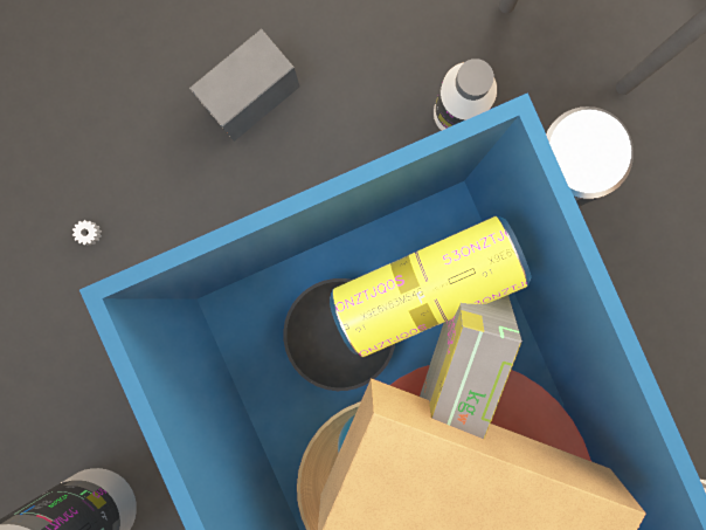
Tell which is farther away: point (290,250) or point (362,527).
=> point (290,250)
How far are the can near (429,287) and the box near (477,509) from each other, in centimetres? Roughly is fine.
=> 14
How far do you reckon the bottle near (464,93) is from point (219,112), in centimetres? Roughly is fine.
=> 21
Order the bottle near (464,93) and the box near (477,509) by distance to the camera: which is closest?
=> box
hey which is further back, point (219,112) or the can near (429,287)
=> point (219,112)
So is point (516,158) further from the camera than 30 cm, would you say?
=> Yep.
